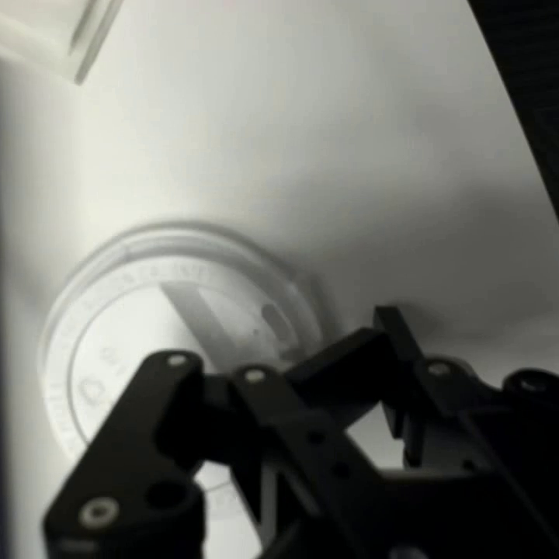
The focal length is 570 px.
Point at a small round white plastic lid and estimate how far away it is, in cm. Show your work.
Location: (179, 288)
Opposite edges: (40, 372), (283, 268)
Apparent size = sqrt((283 - 40)^2 + (372 - 268)^2) = 264 px
True size ≈ 7.9 cm
Depth = focal length * true size / apparent size = 570 * 7.9 / 264 = 17.1 cm
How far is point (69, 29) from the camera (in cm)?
15.8
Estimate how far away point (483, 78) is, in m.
0.167
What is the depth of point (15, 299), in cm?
17.3
